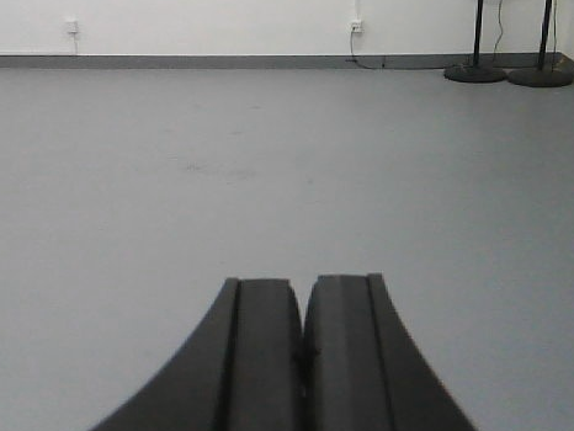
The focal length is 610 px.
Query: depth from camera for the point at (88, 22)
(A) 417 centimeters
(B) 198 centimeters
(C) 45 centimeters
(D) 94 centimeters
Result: (A) 417 centimeters
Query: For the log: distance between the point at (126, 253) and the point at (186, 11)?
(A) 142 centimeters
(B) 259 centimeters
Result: (B) 259 centimeters
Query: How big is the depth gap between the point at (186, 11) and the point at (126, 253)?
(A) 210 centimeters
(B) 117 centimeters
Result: (A) 210 centimeters
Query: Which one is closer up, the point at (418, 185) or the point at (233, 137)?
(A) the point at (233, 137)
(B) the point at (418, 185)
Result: (B) the point at (418, 185)
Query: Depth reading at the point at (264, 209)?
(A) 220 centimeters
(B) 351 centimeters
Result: (A) 220 centimeters
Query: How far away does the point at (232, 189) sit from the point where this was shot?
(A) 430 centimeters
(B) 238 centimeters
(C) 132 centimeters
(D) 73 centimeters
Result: (B) 238 centimeters
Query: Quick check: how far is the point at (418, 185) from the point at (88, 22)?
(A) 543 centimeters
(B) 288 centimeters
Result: (B) 288 centimeters
